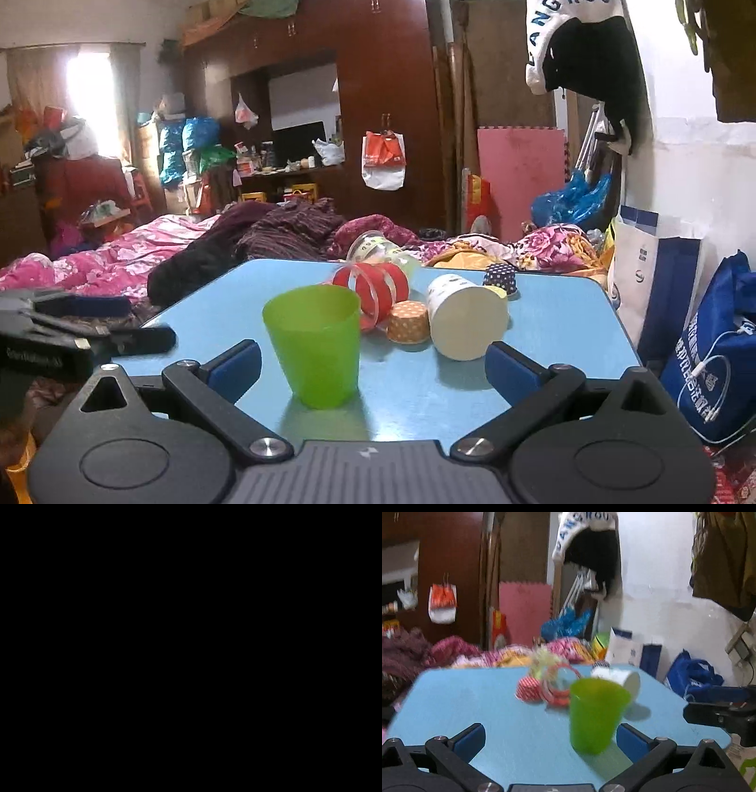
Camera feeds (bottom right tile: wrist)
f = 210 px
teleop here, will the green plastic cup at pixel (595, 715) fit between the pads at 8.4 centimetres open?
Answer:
Yes.
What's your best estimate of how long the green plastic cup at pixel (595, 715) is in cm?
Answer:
10.2 centimetres.
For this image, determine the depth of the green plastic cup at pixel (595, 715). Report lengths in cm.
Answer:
Around 23.0 centimetres.
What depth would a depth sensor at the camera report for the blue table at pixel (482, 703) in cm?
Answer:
The blue table at pixel (482, 703) sits about 35.8 centimetres away.
